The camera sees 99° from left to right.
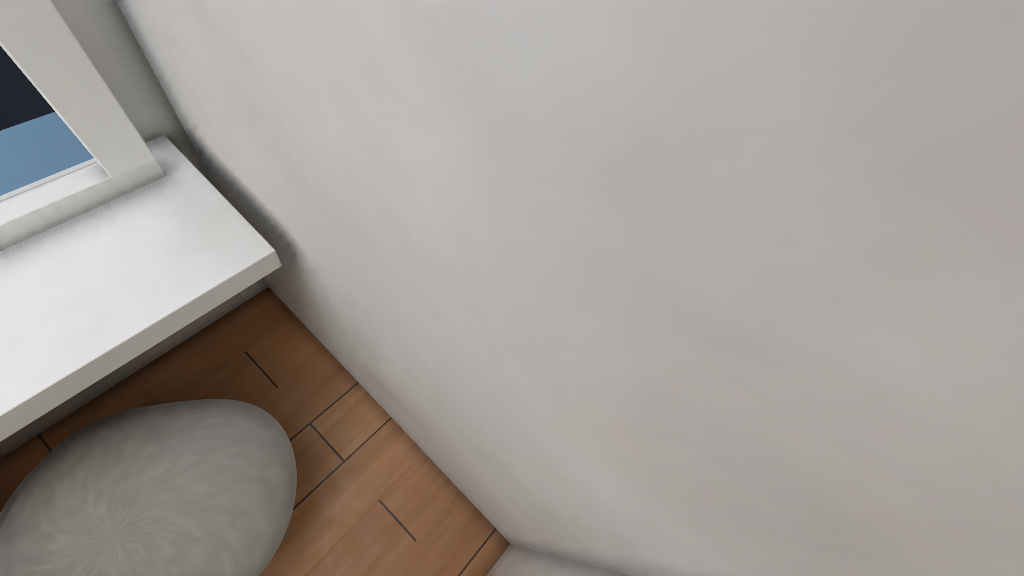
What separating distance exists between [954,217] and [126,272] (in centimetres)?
81.3

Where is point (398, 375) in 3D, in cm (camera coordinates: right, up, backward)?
(-20.0, -15.4, -77.7)

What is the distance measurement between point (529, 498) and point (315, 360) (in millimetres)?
769

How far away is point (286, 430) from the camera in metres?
1.100

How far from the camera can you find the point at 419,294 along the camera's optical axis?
0.455m

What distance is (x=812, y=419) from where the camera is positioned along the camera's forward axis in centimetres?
20.3

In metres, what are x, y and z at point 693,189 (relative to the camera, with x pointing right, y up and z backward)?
(0.071, 0.039, -0.173)

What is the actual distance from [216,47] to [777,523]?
1.962 ft

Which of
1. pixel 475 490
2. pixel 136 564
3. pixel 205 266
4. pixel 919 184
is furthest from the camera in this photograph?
pixel 475 490

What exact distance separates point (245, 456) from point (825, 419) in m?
0.939

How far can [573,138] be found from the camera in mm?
198

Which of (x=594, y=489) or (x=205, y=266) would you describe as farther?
(x=205, y=266)

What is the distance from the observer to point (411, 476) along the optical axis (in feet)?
3.684

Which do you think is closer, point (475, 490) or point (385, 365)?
point (385, 365)

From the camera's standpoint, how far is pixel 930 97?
11.3cm

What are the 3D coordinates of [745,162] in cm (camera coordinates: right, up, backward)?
(8.1, 4.4, -15.3)

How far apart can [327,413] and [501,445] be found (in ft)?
2.366

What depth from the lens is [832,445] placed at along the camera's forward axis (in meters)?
0.205

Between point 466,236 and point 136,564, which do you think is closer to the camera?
point 466,236

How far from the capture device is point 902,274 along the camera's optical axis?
0.465 ft

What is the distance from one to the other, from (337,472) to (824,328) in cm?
115.5

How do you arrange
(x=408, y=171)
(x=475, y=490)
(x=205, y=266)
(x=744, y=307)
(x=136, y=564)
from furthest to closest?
(x=475, y=490) > (x=136, y=564) > (x=205, y=266) > (x=408, y=171) > (x=744, y=307)

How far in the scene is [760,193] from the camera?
156mm
